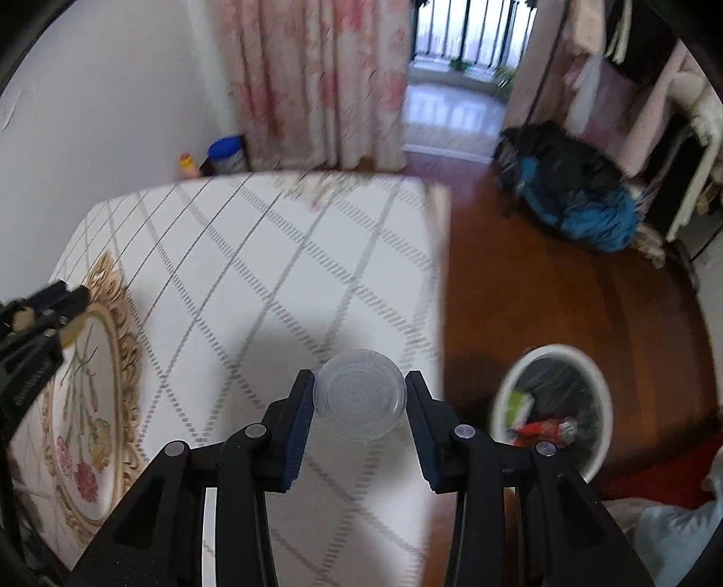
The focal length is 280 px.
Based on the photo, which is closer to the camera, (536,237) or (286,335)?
(286,335)

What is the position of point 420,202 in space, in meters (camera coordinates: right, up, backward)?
(0.064, 0.109, -0.272)

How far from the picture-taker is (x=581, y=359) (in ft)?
1.153

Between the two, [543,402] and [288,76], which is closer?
[543,402]

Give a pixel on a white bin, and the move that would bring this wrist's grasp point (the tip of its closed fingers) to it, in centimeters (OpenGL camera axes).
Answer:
[553,406], offset (37.3, -15.6, -28.7)

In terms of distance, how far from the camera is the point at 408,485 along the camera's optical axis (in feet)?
0.505

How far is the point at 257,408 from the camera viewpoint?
17.7 centimetres

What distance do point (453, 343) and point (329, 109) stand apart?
0.828 m

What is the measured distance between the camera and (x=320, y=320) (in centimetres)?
20.8

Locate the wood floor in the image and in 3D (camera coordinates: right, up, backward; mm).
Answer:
[542, 289], at (567, 53, -727)

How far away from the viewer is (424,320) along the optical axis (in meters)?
0.212

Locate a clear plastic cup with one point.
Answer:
(359, 395)

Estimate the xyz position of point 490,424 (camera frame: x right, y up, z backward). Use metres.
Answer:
(0.175, -0.157, -0.319)

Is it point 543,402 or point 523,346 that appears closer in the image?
point 543,402

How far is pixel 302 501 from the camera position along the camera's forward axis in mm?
148

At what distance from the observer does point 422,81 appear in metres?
1.623

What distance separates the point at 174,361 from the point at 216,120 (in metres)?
1.212

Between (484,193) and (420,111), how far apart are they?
79.1cm

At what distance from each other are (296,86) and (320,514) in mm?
972

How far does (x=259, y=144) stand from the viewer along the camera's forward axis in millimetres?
819
